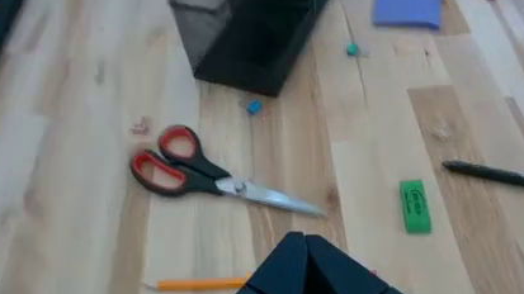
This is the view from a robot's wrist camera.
Were this image turned on its side clockwise, would the green eraser be shown above or below the scissors?
Below
Is it untrue that the green eraser is not right of the scissors?
Yes
